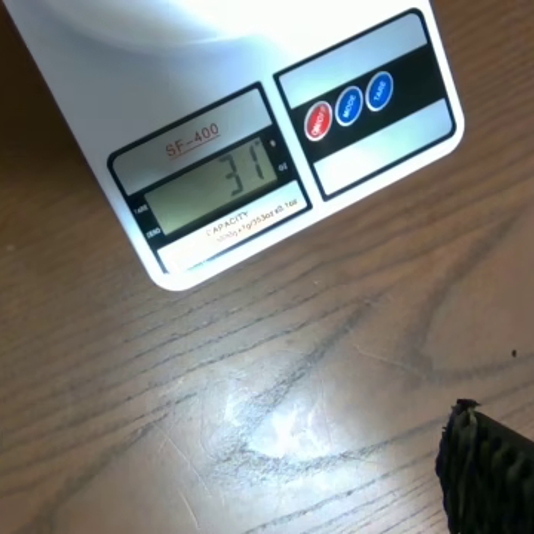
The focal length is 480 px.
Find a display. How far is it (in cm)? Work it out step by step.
Position in the image: (238, 172)
Opposite edges: (155, 215), (267, 159)
Span in the image = √((267 - 155)² + (215 - 159)²) = 125 px
Actual span ≈ 5.0 cm
Distance from the camera = focal length · actual span / span in the image = 480 · 5.0 / 125 = 19.2 cm
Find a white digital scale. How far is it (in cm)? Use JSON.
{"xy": [254, 109], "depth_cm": 18.8}
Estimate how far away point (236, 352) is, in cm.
22.1
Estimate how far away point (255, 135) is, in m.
0.191
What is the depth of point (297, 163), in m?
0.197
